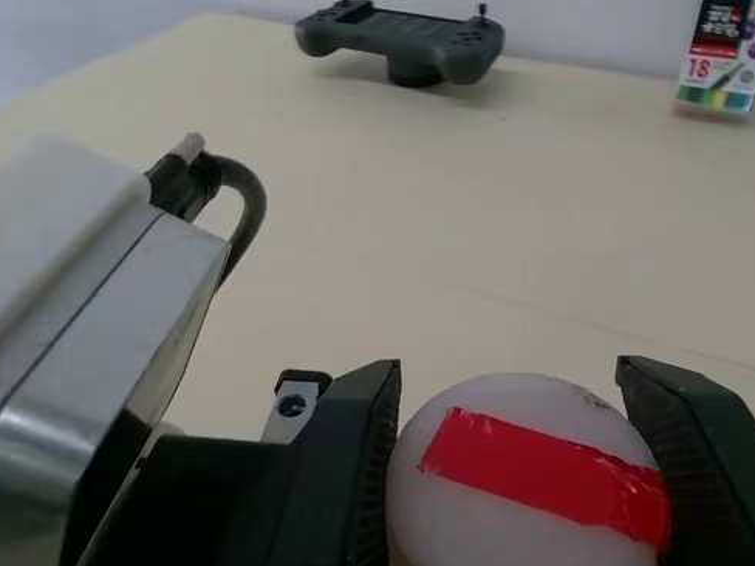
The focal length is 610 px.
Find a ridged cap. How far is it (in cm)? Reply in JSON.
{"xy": [531, 528], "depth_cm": 7.0}
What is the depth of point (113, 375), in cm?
7.2
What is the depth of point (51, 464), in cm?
6.5
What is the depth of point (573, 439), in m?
0.08
